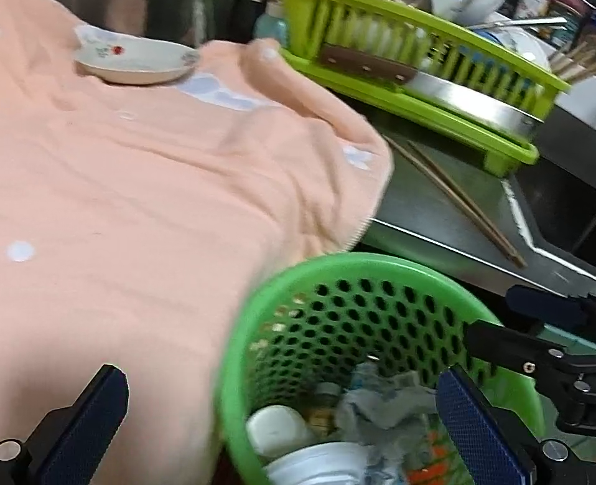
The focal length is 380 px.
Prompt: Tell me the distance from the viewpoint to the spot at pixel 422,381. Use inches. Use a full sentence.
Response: Looking through the camera, the spot at pixel 422,381 is about 15.3 inches away.

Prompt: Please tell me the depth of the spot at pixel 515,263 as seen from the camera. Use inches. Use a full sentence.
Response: From the lens, the spot at pixel 515,263 is about 14.0 inches away.

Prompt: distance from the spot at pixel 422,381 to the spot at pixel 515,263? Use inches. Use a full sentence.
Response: Measured point to point, the spot at pixel 422,381 and the spot at pixel 515,263 are 6.4 inches apart.

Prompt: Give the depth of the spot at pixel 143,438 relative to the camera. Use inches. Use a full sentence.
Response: The spot at pixel 143,438 appears at a camera distance of 6.2 inches.

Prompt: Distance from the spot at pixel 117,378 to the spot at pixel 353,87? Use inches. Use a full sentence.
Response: As the crow flies, the spot at pixel 353,87 to the spot at pixel 117,378 is 18.1 inches.

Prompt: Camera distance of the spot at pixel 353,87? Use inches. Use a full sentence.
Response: The spot at pixel 353,87 is at a depth of 18.5 inches.

